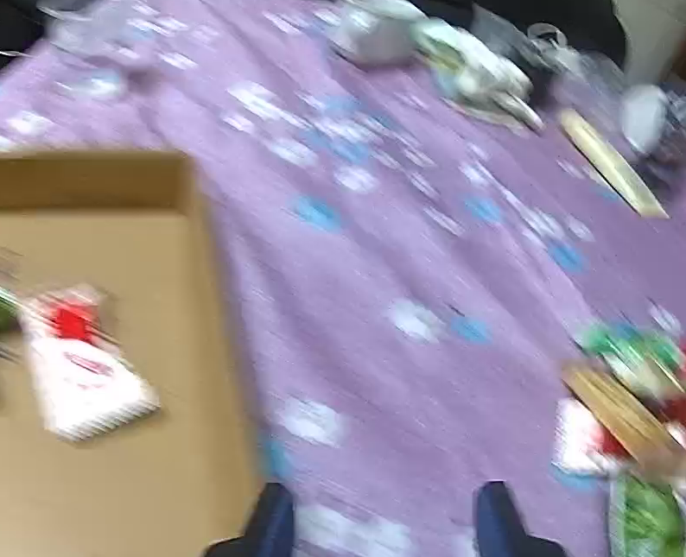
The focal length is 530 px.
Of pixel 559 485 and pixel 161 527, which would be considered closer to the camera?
pixel 161 527

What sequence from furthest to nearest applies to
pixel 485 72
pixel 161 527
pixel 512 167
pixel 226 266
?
pixel 485 72
pixel 512 167
pixel 226 266
pixel 161 527

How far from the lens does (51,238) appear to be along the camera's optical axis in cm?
24.8

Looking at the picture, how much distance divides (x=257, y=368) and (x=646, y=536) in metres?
0.187

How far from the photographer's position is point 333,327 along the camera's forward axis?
256 millimetres

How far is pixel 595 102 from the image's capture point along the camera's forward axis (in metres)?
0.564

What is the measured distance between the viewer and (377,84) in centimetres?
48.1

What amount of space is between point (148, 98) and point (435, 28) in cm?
34.0

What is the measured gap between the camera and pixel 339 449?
0.210 metres

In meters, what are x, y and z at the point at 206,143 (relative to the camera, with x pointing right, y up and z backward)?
(-0.091, 0.091, -0.341)

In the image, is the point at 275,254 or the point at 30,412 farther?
the point at 275,254

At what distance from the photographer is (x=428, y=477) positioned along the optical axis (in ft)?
0.691

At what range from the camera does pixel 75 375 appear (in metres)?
0.187

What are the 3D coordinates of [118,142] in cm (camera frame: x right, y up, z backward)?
(-14.6, 9.2, -31.9)

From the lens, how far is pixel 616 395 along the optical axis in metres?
0.250

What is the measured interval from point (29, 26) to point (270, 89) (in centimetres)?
119.8

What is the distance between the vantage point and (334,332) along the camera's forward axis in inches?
9.98

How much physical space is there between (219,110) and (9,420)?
0.888 ft

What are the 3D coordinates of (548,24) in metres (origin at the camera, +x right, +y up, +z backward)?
(0.594, 0.792, -1.402)

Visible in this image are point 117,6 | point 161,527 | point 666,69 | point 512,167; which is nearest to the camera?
point 161,527

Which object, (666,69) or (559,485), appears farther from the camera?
(666,69)

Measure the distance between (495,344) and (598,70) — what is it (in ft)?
1.544

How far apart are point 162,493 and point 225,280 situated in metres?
0.113
